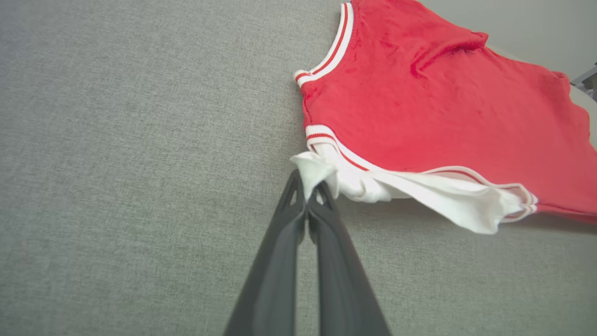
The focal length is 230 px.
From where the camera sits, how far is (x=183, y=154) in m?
0.156

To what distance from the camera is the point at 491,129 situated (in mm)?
245

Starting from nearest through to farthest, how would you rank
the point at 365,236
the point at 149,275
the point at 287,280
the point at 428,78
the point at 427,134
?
1. the point at 287,280
2. the point at 149,275
3. the point at 365,236
4. the point at 427,134
5. the point at 428,78

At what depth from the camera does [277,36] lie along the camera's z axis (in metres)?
0.228

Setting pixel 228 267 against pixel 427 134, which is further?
pixel 427 134

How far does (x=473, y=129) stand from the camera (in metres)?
0.238

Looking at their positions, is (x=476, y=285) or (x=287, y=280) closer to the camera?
(x=287, y=280)

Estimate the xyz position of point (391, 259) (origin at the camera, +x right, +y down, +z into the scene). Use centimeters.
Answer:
(6.9, 7.4, 16.7)

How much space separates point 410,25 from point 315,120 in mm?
204

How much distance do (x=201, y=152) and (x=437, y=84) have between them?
255mm

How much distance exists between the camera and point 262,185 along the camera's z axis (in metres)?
0.162

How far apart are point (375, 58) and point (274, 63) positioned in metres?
0.113

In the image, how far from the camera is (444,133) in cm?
22.6

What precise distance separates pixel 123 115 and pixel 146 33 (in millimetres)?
88

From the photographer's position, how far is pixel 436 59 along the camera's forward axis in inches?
10.61

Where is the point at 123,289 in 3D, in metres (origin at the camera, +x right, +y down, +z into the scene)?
(-0.098, 0.072, 0.123)

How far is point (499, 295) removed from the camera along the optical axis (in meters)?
0.179

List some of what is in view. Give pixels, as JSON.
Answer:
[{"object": "white sleeve", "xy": [419, 191]}]
